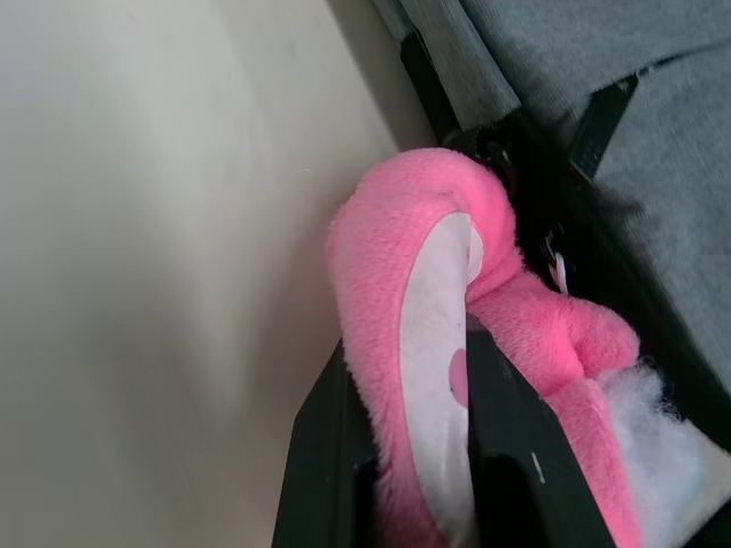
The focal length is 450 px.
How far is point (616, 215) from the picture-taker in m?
0.089

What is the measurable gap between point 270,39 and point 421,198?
0.075 meters

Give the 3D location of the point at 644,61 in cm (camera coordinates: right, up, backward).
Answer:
(5.9, 4.5, -9.3)

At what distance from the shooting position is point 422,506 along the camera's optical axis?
0.056 meters

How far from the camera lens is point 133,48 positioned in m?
0.105

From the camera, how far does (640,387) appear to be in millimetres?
90

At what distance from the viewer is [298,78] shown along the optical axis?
118mm

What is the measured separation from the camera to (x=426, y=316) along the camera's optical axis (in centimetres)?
6.3

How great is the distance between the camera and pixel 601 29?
3.71 inches

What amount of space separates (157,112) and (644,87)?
0.107 m

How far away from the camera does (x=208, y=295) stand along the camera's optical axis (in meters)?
0.098

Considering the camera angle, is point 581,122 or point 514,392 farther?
point 581,122

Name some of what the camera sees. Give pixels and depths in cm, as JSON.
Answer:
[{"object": "fluffy pink plush toy", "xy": [429, 285], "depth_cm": 6.4}]

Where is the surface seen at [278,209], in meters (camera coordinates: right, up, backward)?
(-0.021, 0.015, -0.107)

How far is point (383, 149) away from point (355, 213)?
0.175 feet

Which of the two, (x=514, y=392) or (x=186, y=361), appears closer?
(x=514, y=392)
